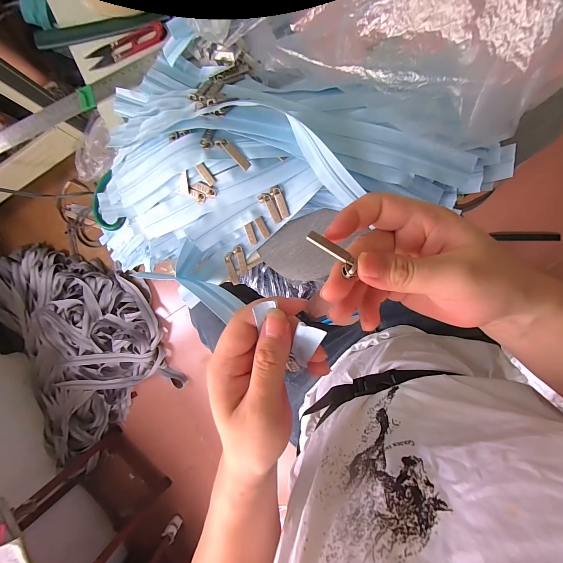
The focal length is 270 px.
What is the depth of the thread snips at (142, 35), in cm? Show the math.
Opposite edges: (89, 69), (166, 32)
Physical span ≈ 11.7 cm
Apparent span = sqrt((166 - 89)^2 + (69 - 32)^2) = 85 px
Depth = focal length * physical span / apparent span = 270 * 11.7 / 85 = 37.2 cm
